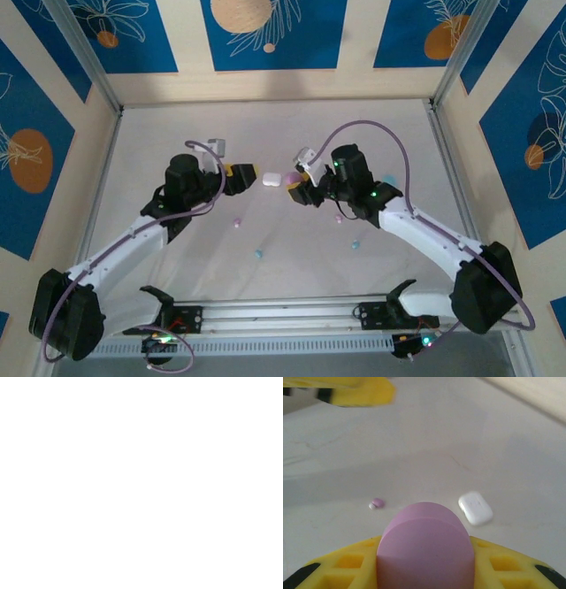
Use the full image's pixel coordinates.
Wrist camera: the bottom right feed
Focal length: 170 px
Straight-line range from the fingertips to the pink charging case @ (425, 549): 0.03 m.
